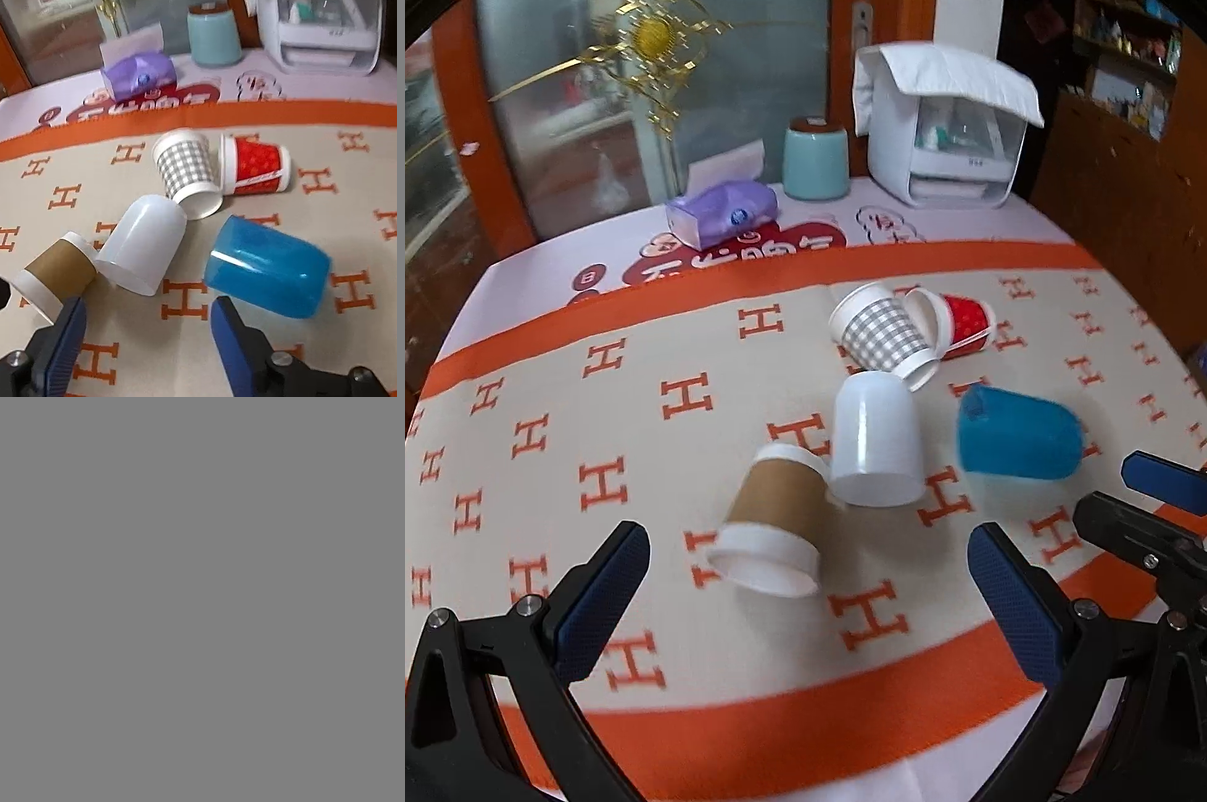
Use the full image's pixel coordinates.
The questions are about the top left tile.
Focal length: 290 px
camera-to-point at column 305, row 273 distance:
22.1 centimeters
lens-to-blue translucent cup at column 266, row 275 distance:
22.8 centimeters
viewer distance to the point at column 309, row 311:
21.8 centimeters
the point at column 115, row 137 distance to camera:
46.3 centimeters
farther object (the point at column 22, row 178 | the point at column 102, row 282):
the point at column 22, row 178
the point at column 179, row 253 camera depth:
30.7 centimeters
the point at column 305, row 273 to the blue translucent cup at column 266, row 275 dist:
3.3 centimeters
